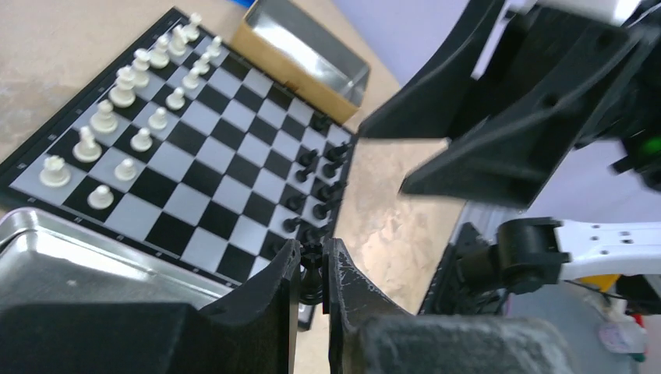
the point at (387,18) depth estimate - 26 in
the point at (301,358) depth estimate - 13 in
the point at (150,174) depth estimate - 12 in
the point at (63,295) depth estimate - 10 in
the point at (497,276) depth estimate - 18 in
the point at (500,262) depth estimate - 17 in
